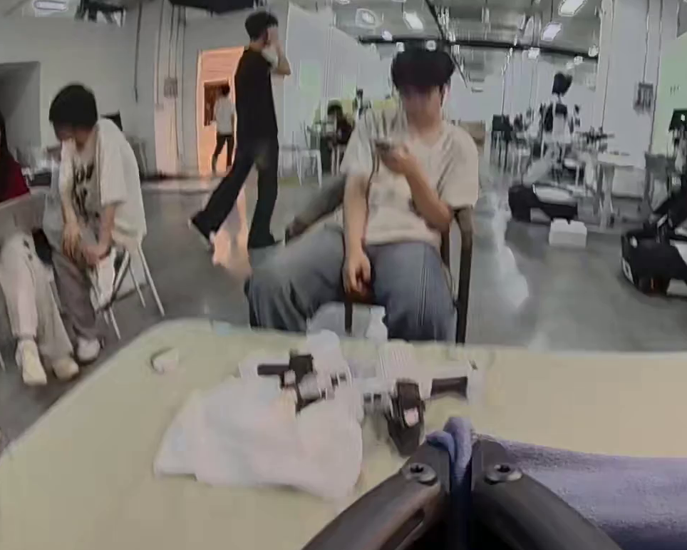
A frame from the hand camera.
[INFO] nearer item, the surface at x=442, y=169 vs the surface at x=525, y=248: The surface at x=442, y=169.
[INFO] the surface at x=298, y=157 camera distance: 6.58 m.
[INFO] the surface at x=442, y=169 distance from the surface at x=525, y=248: 2.06 m.
